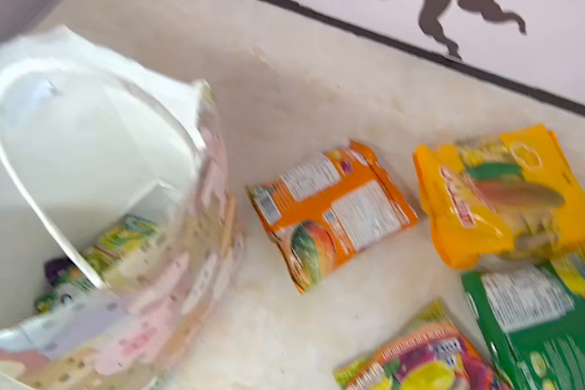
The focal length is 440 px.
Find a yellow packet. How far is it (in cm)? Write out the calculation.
Location: (505, 204)
Edge pixels: (425, 212), (578, 185)
Apparent size = sqrt((578 - 425)^2 + (212 - 185)^2) = 155 px
Physical size: about 15.5 cm
Depth = focal length * physical size / apparent size = 440 * 15.5 / 155 = 44.0 cm
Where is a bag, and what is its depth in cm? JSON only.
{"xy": [72, 141], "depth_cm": 37.8}
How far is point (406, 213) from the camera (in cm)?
49.5
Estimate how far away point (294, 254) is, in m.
0.48
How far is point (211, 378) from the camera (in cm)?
44.9
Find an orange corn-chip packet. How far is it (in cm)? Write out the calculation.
Location: (335, 204)
Edge pixels: (275, 240), (386, 172)
Apparent size = sqrt((386 - 275)^2 + (240 - 172)^2) = 130 px
Physical size: about 14.7 cm
Depth = focal length * physical size / apparent size = 440 * 14.7 / 130 = 49.8 cm
